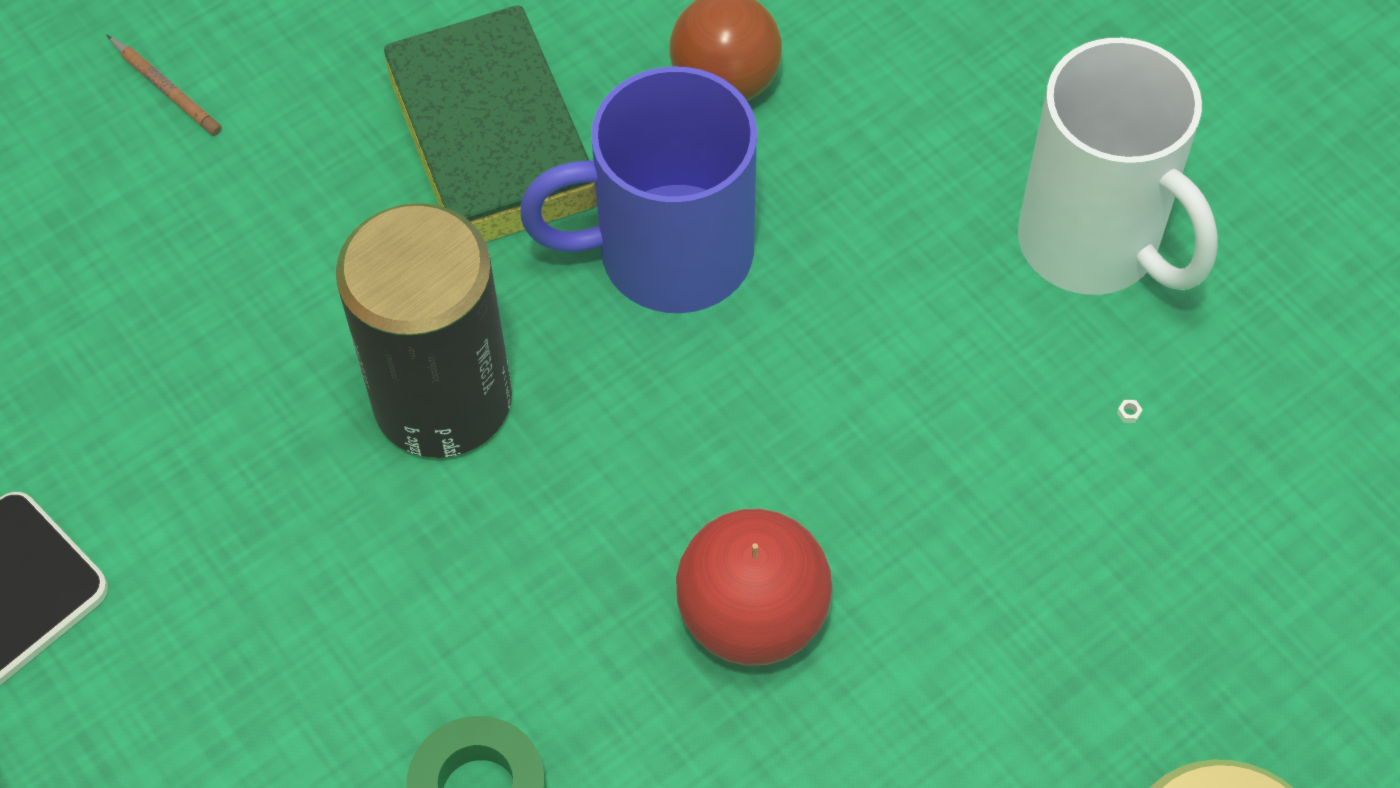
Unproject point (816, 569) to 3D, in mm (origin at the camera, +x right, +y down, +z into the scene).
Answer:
(50, 75, 955)

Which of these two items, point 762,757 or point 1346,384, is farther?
point 1346,384

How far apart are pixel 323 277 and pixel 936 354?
0.301 metres

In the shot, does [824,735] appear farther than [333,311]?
No

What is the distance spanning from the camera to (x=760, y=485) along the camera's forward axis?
103.3cm

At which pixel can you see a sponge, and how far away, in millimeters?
(487, 119), 1101 millimeters

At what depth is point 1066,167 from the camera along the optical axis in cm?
100.7

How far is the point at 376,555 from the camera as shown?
101.7 cm

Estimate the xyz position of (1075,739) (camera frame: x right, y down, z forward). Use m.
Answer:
(0.164, 0.151, 0.972)

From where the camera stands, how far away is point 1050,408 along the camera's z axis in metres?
1.052

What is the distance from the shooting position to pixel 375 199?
1.112 meters

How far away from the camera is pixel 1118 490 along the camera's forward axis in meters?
1.031

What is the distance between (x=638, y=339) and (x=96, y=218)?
0.279 m

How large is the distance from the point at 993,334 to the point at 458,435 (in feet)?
0.857

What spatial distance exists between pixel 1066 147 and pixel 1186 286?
0.096 meters

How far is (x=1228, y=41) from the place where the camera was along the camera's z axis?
3.793ft

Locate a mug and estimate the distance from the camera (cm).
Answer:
(664, 156), 108.8 cm

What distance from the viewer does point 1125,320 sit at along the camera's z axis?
1075 millimetres
